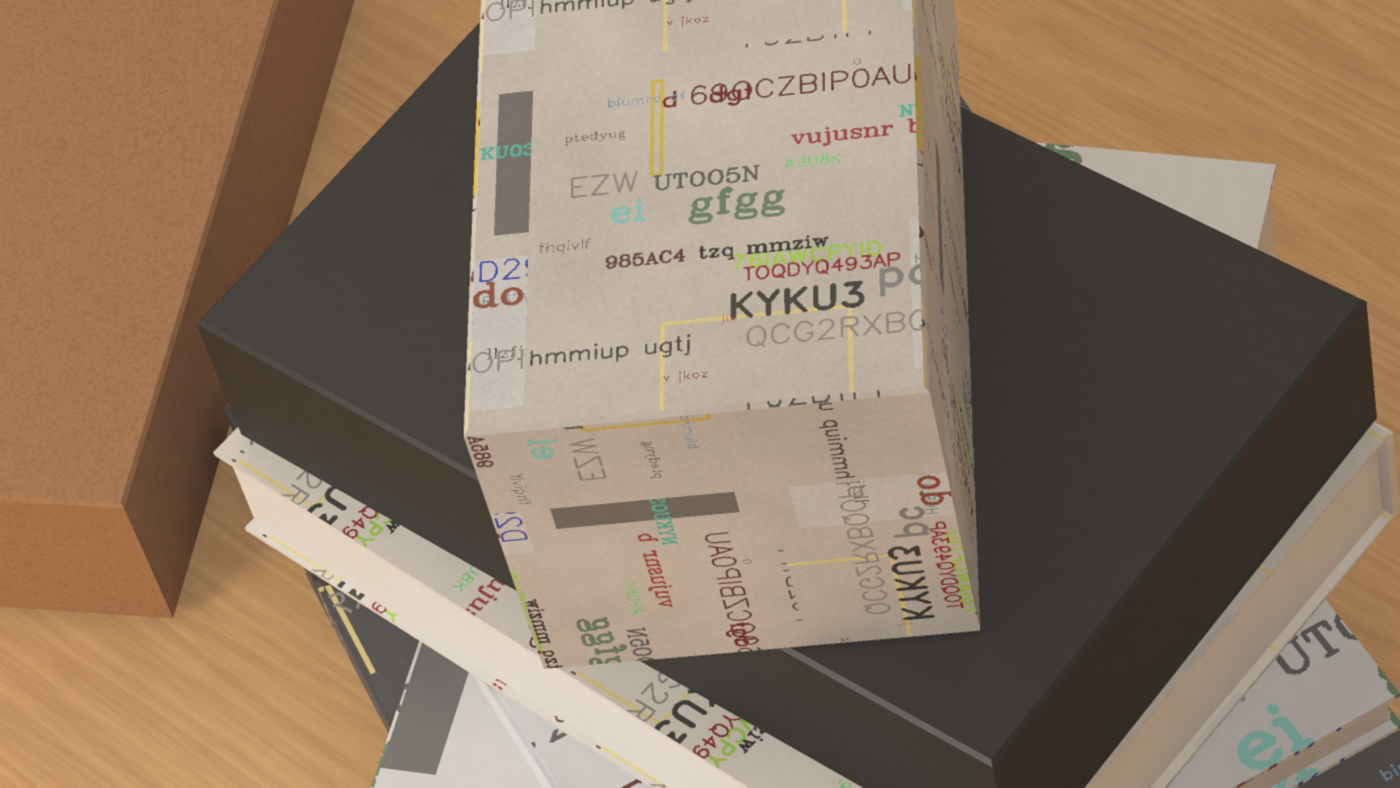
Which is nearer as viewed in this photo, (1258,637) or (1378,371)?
(1258,637)

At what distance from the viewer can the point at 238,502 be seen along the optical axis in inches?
39.49

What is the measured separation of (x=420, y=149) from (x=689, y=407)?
148 millimetres

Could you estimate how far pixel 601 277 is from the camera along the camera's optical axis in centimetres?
77.7

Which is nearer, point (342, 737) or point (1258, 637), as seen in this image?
point (1258, 637)

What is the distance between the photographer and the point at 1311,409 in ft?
2.743

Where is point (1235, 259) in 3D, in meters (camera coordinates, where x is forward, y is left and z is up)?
(0.844, -0.093, 0.023)

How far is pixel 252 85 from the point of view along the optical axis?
1.014m

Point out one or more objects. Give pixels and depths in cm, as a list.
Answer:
- box (722, 323): 76.7 cm

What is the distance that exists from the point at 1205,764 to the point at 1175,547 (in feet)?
0.193

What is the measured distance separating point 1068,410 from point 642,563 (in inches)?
3.38

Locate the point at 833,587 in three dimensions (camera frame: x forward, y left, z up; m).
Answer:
(0.796, -0.022, -0.032)

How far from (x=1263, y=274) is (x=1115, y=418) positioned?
39 mm

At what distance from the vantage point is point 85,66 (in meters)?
1.024

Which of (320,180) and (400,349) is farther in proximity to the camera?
(320,180)

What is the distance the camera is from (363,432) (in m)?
0.861

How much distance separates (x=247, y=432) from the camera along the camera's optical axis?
0.899 meters

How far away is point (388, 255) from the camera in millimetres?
876
